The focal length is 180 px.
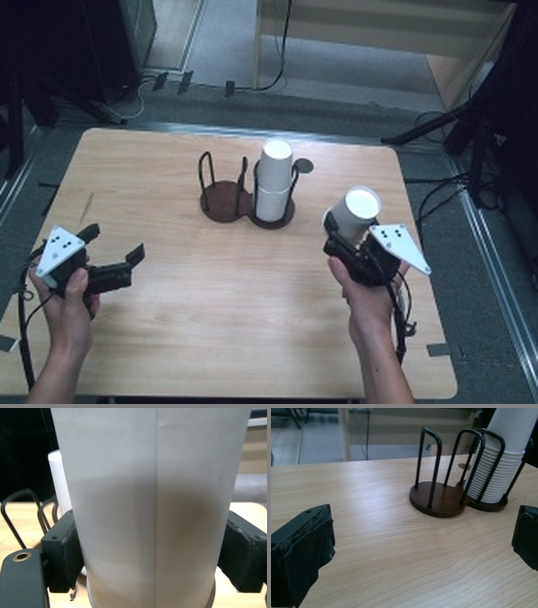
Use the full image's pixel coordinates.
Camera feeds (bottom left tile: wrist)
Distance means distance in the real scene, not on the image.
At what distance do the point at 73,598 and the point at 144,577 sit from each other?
0.847 feet

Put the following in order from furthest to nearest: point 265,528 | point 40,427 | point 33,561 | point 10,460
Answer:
point 10,460, point 40,427, point 265,528, point 33,561

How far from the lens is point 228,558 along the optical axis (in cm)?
7.8

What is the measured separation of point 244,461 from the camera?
1382 mm

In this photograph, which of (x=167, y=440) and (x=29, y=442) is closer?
(x=167, y=440)

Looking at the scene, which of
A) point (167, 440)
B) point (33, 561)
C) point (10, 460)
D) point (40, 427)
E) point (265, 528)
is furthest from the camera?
point (10, 460)

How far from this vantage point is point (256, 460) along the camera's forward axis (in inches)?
53.79

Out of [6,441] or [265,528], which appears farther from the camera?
[6,441]

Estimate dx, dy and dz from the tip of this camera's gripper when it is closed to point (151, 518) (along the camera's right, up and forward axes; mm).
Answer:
(-4, 4, -62)

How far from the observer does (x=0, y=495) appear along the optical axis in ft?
4.24

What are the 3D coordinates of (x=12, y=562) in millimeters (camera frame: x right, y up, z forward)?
(-41, -18, 61)

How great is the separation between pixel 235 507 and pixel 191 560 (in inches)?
17.26

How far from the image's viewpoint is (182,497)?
0.05m

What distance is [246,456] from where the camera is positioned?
1362 millimetres

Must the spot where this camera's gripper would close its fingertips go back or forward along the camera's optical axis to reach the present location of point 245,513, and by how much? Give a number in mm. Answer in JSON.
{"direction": "forward", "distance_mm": 298}

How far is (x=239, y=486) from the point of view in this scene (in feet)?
6.44

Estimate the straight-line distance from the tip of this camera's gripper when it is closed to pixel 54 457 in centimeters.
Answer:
16.2

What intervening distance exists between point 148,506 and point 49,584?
0.173 feet

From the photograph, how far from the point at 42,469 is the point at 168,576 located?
4.859 ft

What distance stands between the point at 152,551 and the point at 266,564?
44 mm

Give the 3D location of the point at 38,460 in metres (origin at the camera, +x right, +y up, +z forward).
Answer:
(-0.685, 0.342, 1.306)

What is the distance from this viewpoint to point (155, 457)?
0.04 m

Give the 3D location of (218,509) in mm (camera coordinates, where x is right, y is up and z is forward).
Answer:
(26, 0, 57)

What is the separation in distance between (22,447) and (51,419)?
33.0cm

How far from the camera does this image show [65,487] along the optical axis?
0.726ft

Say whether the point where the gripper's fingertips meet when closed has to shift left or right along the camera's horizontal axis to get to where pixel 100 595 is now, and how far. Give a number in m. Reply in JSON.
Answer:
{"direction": "left", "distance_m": 0.022}
